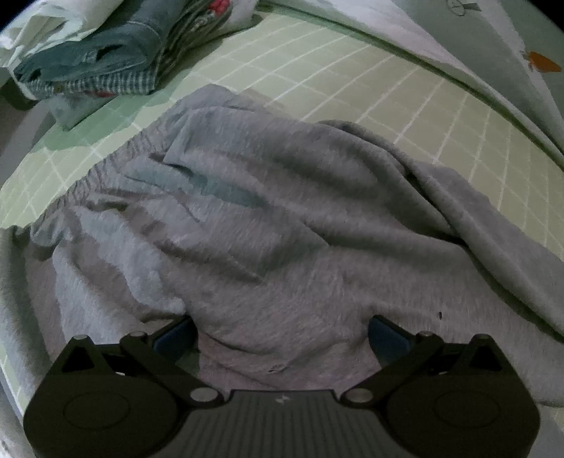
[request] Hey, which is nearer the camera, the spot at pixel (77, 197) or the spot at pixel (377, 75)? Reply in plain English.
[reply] Out of the spot at pixel (77, 197) and the spot at pixel (377, 75), closest to the camera is the spot at pixel (77, 197).
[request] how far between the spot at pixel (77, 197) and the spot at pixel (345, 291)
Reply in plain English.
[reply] Measured point to point, the spot at pixel (77, 197) and the spot at pixel (345, 291) are 0.222 metres apart.
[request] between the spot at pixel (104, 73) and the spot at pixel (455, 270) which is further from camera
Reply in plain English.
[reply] Of the spot at pixel (104, 73) and the spot at pixel (455, 270), the one with the larger depth is the spot at pixel (104, 73).
